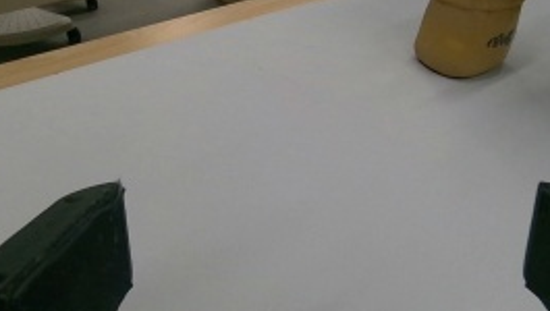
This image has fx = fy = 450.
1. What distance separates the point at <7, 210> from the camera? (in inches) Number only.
10.6
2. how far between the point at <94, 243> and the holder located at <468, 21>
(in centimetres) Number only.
35.6
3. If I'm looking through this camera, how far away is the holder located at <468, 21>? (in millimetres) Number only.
359
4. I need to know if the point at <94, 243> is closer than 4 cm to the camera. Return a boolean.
False
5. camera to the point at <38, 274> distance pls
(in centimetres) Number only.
6.4
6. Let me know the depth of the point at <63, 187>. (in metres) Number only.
0.285
